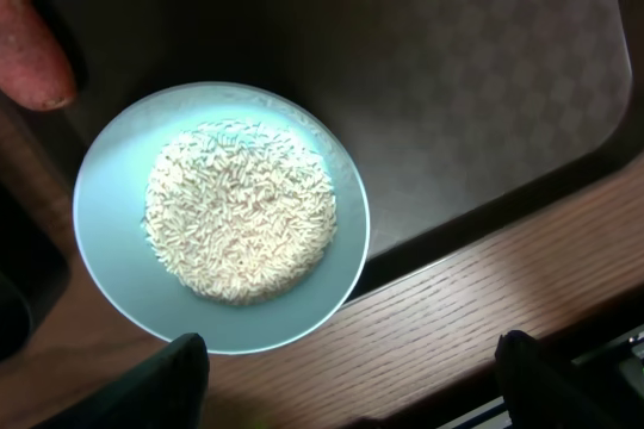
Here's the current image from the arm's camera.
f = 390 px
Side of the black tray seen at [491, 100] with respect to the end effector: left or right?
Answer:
right
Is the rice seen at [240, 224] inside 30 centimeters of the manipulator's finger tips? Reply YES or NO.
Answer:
YES
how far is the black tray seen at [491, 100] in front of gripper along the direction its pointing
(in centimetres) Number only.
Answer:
13.9
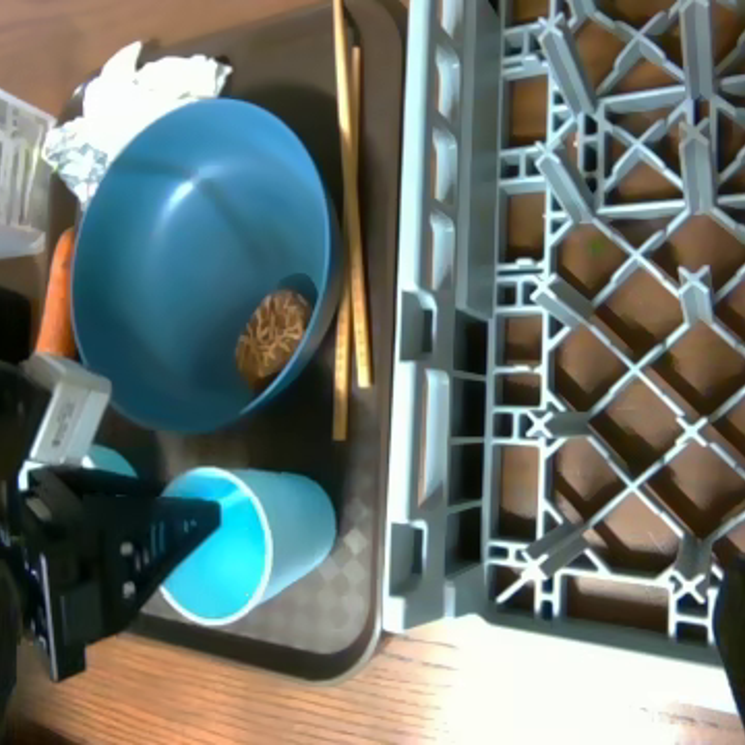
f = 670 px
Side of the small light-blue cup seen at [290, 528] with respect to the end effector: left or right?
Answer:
left
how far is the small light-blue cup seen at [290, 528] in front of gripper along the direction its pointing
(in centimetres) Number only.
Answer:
20.9
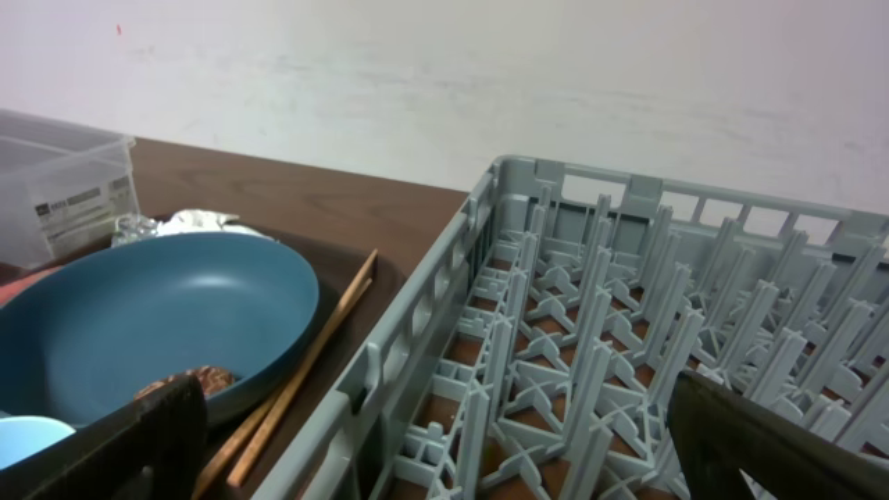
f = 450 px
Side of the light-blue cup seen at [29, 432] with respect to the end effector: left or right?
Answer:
left
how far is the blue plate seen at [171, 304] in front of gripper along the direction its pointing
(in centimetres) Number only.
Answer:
24.1
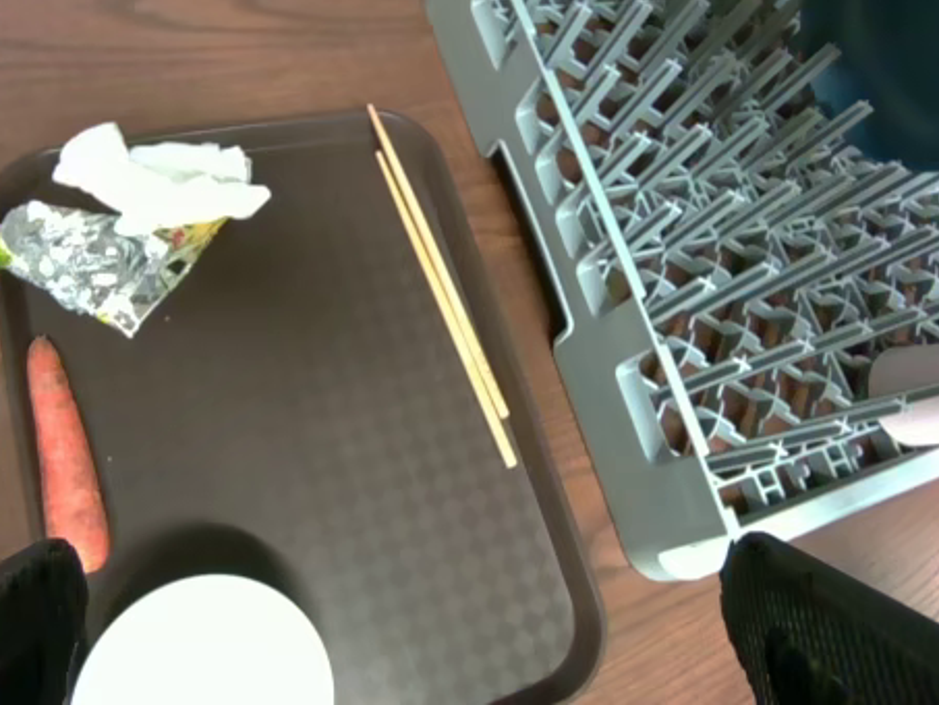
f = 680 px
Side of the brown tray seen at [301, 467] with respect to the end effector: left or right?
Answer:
left
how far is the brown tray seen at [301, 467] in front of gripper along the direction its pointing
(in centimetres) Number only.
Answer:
25.8
